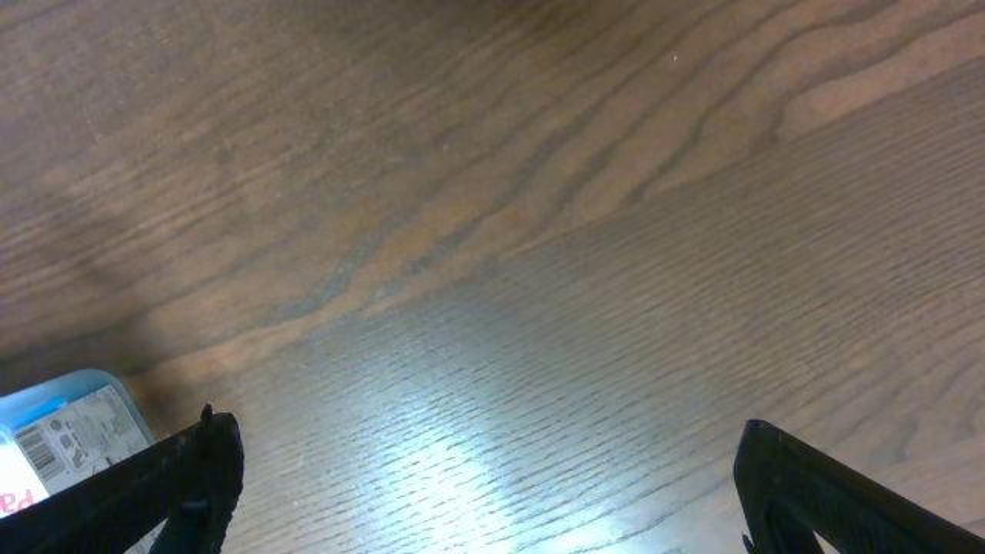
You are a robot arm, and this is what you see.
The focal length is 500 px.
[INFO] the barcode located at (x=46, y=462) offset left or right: left: 19 cm
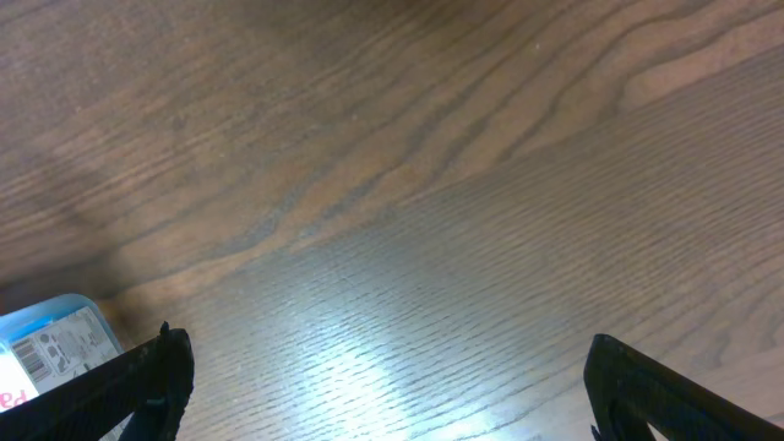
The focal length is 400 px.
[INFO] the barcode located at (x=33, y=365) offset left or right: left: 19 cm
